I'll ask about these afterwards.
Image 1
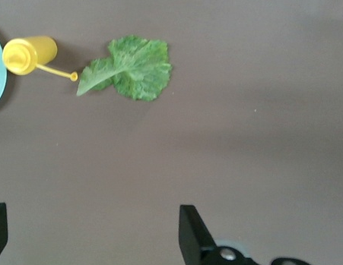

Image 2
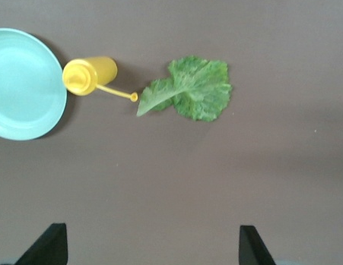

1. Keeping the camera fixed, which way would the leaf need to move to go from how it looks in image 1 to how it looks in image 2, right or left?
Right.
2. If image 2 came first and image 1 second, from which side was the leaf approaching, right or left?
Right.
